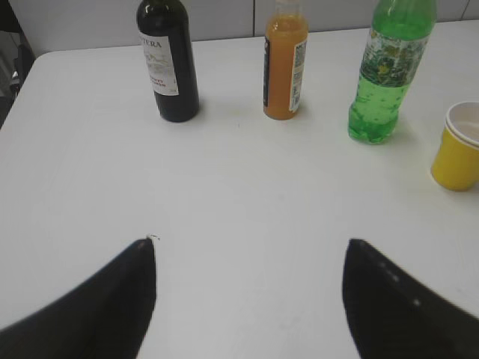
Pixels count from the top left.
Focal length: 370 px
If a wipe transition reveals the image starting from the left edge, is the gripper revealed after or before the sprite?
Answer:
before
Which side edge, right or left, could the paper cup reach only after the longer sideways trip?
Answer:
left
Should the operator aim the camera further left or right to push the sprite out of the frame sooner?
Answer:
left
